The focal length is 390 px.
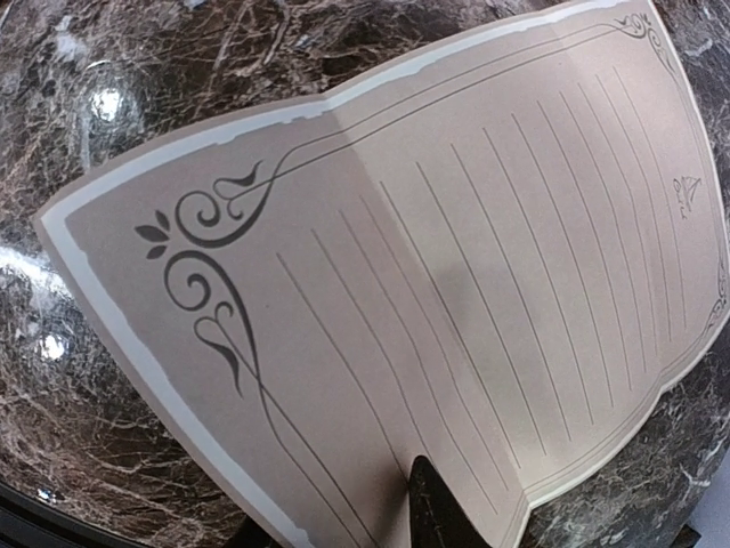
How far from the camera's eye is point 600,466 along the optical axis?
14.7cm

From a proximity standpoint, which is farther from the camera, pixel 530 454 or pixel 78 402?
pixel 530 454

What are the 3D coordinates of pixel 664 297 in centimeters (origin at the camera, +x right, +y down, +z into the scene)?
(13.6, 1.0, 13.4)

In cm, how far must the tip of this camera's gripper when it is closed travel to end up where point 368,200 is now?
7.3

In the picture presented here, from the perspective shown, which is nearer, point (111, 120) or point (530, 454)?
point (111, 120)

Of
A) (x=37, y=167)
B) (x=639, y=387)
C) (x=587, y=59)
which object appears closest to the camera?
(x=37, y=167)

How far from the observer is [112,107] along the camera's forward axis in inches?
3.62

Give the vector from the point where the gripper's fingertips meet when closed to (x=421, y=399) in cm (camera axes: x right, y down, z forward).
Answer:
(1.8, -1.7, 1.1)

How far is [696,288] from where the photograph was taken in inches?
5.39

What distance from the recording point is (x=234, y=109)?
0.325 feet

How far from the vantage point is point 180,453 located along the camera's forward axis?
0.363 ft

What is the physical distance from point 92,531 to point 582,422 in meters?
0.17

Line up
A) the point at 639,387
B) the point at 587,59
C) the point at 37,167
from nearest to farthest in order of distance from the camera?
1. the point at 37,167
2. the point at 587,59
3. the point at 639,387

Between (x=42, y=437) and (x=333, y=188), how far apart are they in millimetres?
134

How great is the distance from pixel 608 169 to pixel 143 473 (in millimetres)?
198

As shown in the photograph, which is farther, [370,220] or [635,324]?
[635,324]

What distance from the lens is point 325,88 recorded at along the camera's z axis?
0.336 feet

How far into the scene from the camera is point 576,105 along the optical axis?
0.11 metres

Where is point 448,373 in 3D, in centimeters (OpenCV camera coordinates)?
(2.9, 3.0, 11.4)

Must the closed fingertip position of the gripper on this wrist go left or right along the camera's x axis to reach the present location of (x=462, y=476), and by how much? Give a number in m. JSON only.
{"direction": "right", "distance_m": 0.035}

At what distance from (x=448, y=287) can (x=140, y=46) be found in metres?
0.12

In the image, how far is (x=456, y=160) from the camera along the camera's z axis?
0.359ft

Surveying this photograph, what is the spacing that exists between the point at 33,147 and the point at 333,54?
97 mm

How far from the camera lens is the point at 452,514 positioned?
0.06m

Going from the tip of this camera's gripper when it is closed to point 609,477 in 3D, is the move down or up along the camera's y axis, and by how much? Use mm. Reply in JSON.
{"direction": "down", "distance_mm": 52}

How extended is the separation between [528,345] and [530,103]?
81 mm

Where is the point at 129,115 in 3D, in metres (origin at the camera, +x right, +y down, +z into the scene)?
(-0.065, -0.046, 0.094)
